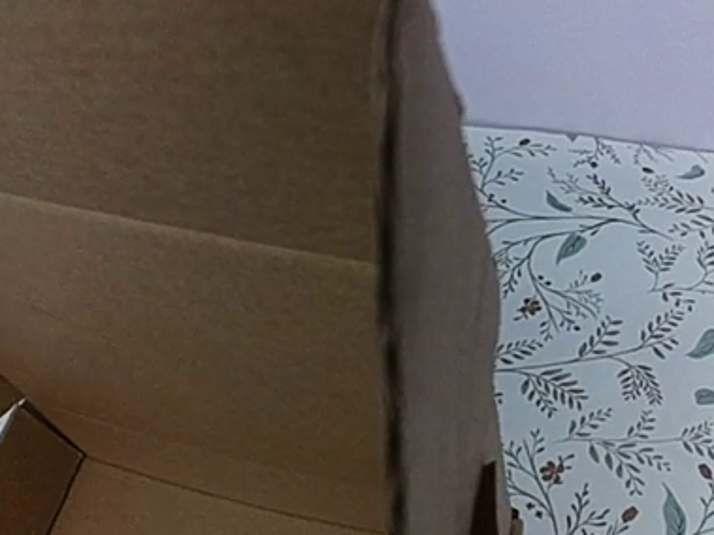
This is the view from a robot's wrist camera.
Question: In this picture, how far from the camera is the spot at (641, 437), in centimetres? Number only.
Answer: 32.1

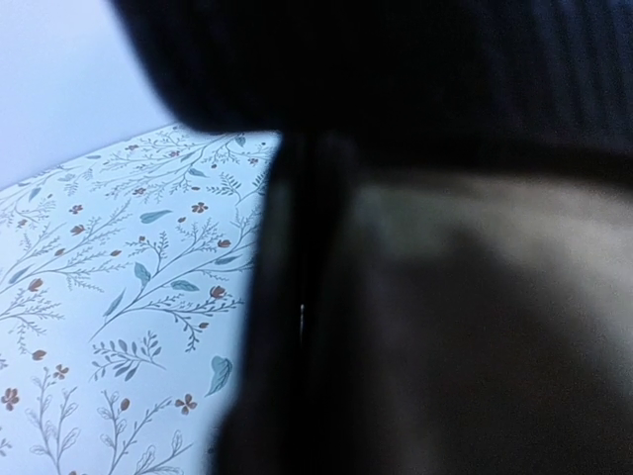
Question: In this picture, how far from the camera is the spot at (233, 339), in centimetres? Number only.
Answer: 20.7

